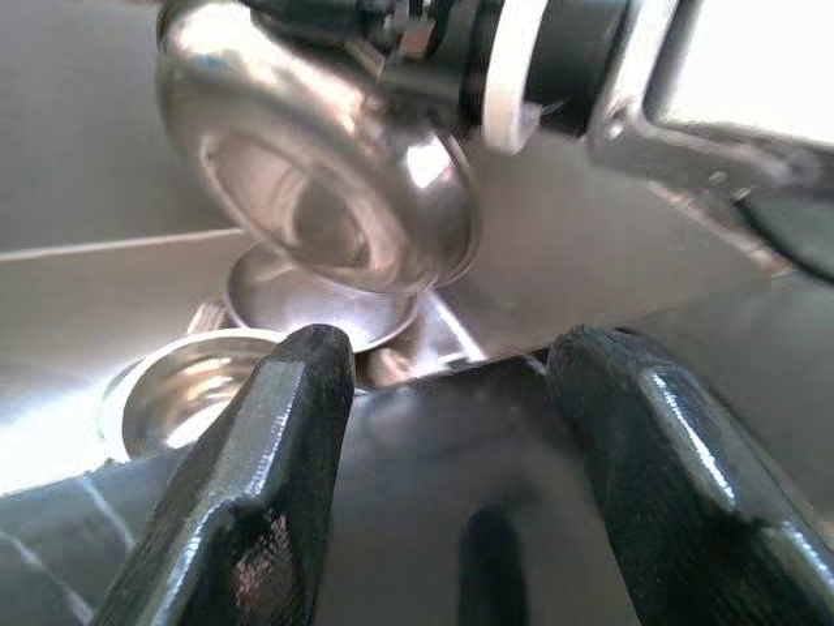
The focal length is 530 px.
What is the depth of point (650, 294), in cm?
32.2
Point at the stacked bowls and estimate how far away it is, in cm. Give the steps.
Pixel: (196, 385)
Opposite edges: (104, 452), (252, 328)
Span in the image = sqrt((252 - 104)^2 + (452 - 328)^2) = 193 px
True span ≈ 12.9 cm
Depth = focal length * true span / span in the image = 530 * 12.9 / 193 = 35.4 cm
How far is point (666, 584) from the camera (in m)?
0.064
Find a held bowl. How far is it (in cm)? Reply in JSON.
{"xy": [326, 196], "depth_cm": 21.7}
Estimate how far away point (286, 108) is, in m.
0.181
